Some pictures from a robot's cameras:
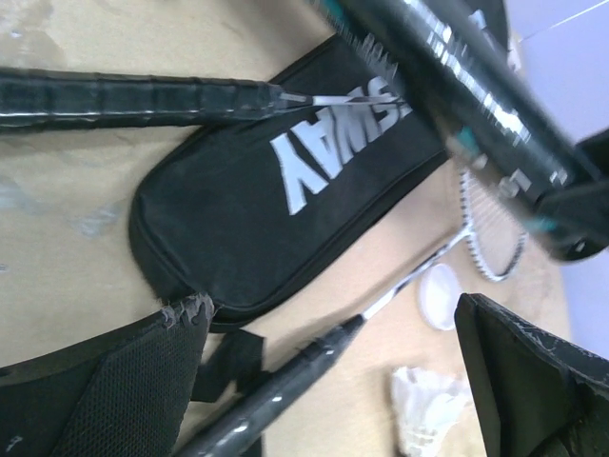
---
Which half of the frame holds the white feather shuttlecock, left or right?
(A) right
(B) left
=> (A)
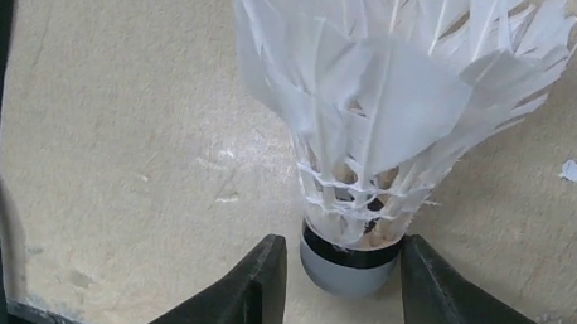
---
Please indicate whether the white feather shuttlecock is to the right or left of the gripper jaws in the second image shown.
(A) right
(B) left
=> (A)
